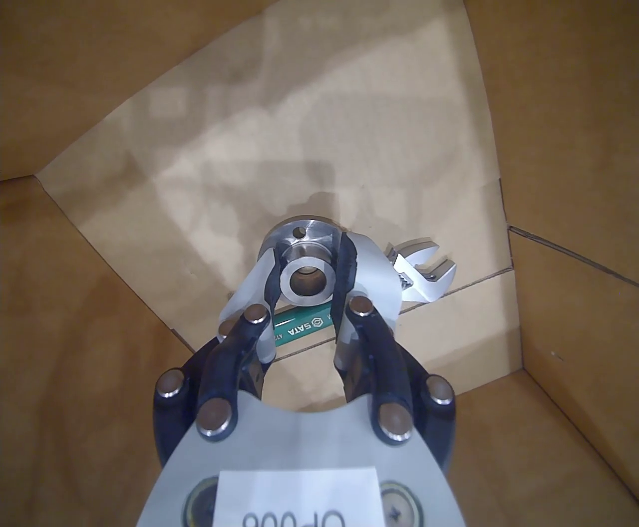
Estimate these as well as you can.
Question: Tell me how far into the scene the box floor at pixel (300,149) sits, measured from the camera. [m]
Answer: 0.114m.

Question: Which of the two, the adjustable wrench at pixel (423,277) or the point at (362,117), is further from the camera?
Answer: The adjustable wrench at pixel (423,277).

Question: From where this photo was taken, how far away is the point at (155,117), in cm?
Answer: 10.5cm.

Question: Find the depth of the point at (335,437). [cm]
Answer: 5.3cm.

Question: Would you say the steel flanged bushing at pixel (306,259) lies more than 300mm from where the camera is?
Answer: No.

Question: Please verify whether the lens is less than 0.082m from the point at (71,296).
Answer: No.

